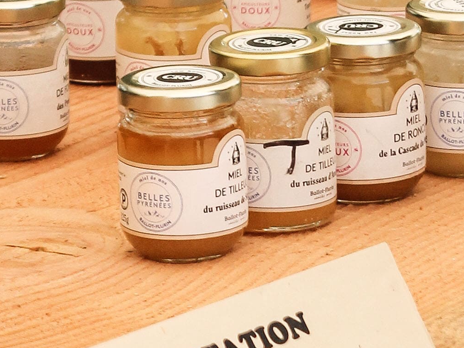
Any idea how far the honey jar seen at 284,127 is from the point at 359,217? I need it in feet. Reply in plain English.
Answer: 0.2 feet or so.
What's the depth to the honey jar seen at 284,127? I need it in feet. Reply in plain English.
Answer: I'd say 4.6 feet.
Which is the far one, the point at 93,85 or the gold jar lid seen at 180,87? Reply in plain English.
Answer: the point at 93,85
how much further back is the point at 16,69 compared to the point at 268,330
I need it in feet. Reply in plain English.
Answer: Roughly 0.9 feet farther from the camera.
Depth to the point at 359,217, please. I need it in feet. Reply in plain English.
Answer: 4.8 feet from the camera.
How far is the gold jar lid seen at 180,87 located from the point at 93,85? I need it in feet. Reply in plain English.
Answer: roughly 1.1 feet
